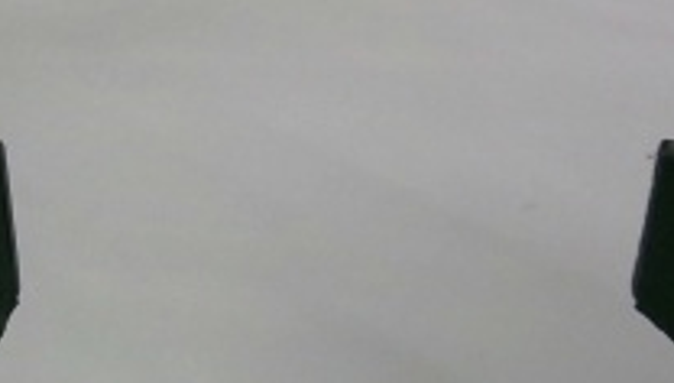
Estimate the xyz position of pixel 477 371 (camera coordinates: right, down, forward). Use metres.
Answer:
(0.041, 0.053, 0.223)

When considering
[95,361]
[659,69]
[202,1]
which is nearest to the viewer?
[95,361]

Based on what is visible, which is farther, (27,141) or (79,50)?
(79,50)

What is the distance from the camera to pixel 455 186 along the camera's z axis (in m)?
0.275

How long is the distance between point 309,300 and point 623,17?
211 millimetres

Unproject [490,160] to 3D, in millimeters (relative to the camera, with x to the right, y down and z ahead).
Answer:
(59, -13, 282)

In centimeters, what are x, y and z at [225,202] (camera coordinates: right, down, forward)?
(-4.4, 0.4, 27.4)

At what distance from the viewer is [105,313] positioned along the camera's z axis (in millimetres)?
242

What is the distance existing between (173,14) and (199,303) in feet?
0.614

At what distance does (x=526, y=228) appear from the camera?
0.851 ft

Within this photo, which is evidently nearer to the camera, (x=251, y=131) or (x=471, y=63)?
(x=251, y=131)

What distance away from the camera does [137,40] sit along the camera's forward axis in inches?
13.96

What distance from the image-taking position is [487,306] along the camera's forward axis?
238 mm

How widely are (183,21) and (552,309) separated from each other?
235 millimetres

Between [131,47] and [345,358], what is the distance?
0.206 metres

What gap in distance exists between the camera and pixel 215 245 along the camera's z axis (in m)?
0.260

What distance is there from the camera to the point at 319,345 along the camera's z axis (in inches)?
9.08

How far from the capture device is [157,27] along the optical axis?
0.361 m

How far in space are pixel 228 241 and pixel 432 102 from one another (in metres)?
0.110

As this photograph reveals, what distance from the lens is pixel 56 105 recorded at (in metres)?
0.322

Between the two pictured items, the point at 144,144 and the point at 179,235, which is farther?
the point at 144,144

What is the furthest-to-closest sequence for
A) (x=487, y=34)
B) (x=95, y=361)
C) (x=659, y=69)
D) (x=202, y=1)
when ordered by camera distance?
(x=202, y=1) > (x=487, y=34) > (x=659, y=69) > (x=95, y=361)

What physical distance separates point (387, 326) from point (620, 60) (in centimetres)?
17.1
